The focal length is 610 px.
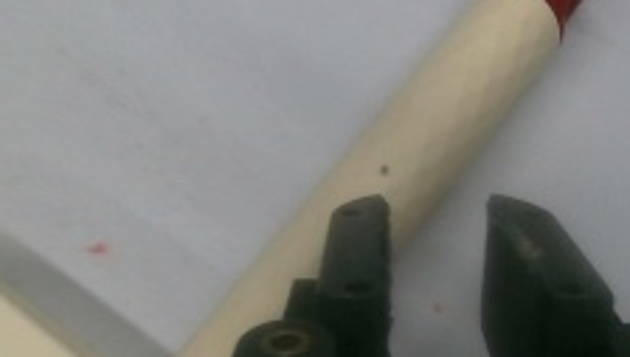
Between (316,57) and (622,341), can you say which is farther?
(316,57)

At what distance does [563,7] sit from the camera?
5.68 inches

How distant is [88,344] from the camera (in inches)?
5.09

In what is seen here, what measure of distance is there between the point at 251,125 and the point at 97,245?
44mm

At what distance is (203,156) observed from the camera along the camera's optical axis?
148 mm

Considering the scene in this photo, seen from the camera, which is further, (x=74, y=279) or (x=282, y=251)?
(x=74, y=279)

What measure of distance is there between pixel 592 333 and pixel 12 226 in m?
0.12

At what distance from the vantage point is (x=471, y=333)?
0.13 metres

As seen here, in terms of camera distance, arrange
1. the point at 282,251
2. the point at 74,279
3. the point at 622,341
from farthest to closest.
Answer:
the point at 74,279, the point at 282,251, the point at 622,341

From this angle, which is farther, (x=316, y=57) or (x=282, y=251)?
(x=316, y=57)

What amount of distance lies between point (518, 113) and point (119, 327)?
105 millimetres

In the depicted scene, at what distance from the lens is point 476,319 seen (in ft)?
0.42

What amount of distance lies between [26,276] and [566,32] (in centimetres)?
14.4

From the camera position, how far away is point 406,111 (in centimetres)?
12.4

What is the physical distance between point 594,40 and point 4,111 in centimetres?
15.0

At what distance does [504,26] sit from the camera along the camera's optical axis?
137 mm

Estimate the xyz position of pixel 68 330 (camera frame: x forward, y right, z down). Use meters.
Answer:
(0.131, -0.050, 0.032)

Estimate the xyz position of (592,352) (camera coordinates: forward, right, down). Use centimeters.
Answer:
(7.0, 3.4, 2.1)

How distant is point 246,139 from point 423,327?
0.200 ft

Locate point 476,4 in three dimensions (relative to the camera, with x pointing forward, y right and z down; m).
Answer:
(0.145, 0.039, -0.041)

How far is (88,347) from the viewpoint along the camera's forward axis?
129 mm

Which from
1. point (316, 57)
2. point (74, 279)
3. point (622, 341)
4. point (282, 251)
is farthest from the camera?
point (316, 57)

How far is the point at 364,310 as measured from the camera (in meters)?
0.07
